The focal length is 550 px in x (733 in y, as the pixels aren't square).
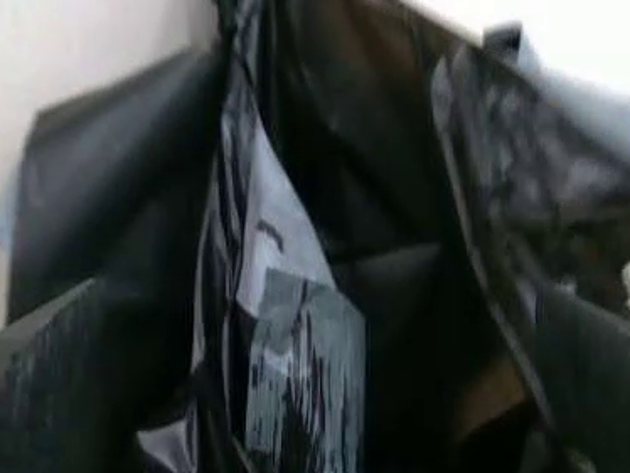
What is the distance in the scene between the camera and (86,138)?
0.862ft

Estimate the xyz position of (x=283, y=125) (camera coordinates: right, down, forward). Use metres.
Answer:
(-0.018, -0.047, 0.317)

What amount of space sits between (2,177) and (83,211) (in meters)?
0.058

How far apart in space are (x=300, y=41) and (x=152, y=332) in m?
0.147

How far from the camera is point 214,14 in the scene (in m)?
0.339

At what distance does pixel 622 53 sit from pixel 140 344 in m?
0.532

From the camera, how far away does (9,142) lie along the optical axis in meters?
0.280

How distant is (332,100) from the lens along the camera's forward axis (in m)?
0.308

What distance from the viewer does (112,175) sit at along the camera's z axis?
0.879 ft

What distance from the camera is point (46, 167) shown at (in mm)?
254

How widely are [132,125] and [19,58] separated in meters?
0.069

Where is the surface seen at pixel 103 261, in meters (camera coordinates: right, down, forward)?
(-0.106, 0.009, 0.267)

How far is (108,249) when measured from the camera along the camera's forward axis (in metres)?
0.268

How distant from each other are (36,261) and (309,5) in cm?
17.9

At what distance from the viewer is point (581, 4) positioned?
53.9cm

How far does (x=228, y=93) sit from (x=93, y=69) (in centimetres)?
8.1

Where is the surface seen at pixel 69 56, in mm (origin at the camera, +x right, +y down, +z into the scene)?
(-133, -73, 294)

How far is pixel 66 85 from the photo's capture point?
0.964ft
